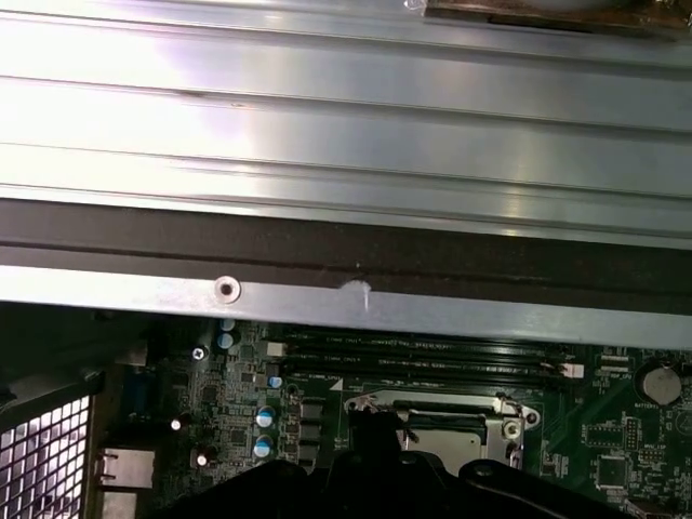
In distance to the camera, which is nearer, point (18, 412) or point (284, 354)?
point (18, 412)

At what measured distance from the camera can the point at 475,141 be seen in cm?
25.8

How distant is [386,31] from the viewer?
256 millimetres

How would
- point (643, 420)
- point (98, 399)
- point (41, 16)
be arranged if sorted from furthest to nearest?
1. point (41, 16)
2. point (643, 420)
3. point (98, 399)

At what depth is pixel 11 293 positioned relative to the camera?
0.077 m

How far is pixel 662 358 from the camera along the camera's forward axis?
0.745 ft

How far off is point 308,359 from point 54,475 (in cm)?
11.5

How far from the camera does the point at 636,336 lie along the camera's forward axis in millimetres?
78

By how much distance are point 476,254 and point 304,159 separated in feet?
0.651

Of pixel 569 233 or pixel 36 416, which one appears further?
pixel 569 233

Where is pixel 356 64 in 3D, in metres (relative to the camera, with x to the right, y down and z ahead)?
(0.006, -0.121, 0.256)

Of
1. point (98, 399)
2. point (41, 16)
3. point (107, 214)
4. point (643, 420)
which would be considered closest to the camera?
point (107, 214)

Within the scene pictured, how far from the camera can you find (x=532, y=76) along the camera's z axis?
10.14 inches

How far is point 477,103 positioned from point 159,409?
0.249 m

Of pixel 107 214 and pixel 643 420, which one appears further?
pixel 643 420

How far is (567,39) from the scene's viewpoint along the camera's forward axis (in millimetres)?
258

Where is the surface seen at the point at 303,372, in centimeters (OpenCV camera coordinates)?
(-2.2, 5.5, 22.0)

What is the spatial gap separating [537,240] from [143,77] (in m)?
0.261

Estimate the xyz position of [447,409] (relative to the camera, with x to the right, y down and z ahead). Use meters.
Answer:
(0.052, 0.075, 0.221)

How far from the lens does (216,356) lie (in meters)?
0.223

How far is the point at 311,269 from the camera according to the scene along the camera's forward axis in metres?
0.077

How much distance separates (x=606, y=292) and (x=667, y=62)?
10.45 inches
